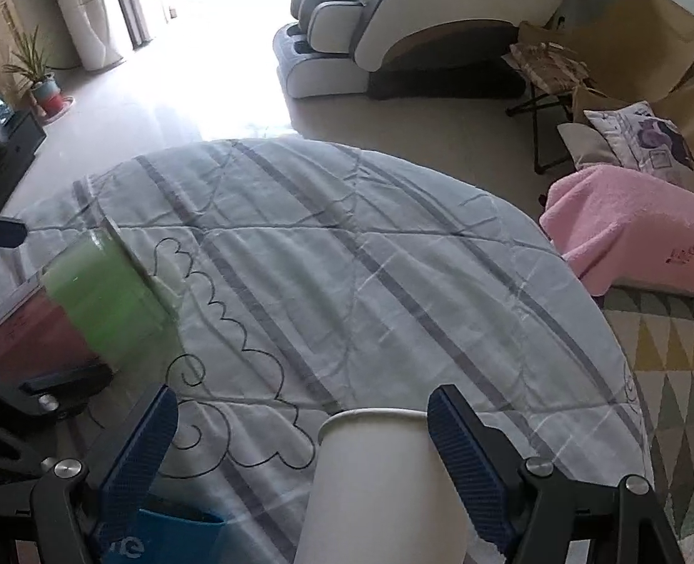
Is the white paper cup at <376, 524> further back in the scene than the spot at <325, 113>?
=> No.
Are the camera and the spot at <272, 110> less than 62 centimetres apart?
=> No.
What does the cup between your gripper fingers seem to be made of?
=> It seems to be made of paper.
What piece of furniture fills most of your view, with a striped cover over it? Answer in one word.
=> Table
Tell me which of the spot at <96, 484> and the round table at <369, 267> is more distant from the lens.
=> The round table at <369, 267>.
What's the depth of the spot at <331, 75> in this frame in centimetres?
=> 141 centimetres.
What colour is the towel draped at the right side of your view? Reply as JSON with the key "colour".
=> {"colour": "pink"}
